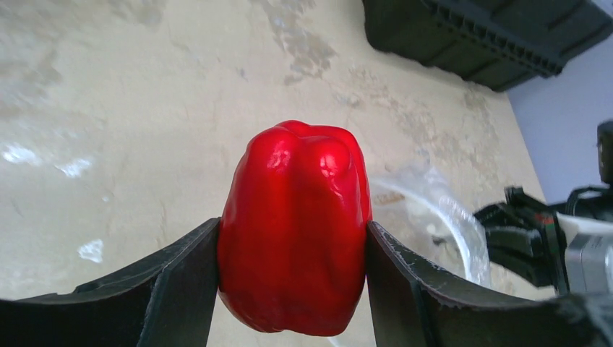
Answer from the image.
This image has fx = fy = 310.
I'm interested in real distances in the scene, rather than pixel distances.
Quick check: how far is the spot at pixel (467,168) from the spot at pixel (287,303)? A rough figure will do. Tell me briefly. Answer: Somewhere around 50 centimetres.
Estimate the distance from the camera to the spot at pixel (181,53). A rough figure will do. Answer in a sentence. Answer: The spot at pixel (181,53) sits about 33 centimetres away.
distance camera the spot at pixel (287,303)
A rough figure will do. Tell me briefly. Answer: Close to 12 centimetres.
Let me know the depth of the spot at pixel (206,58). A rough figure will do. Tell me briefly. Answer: About 34 centimetres.
